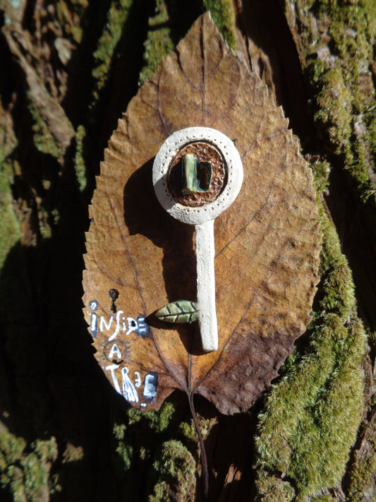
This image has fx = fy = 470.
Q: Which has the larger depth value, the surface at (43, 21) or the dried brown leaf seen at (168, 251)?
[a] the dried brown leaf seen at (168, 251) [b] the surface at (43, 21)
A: b
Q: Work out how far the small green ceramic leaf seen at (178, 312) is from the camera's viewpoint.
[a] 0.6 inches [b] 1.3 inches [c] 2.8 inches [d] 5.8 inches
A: d
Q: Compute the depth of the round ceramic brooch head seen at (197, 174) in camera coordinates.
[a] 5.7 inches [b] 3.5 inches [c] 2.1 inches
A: a
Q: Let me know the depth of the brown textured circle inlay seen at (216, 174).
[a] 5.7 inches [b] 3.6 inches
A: a
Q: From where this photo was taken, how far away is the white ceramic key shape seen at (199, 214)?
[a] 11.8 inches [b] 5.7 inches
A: b
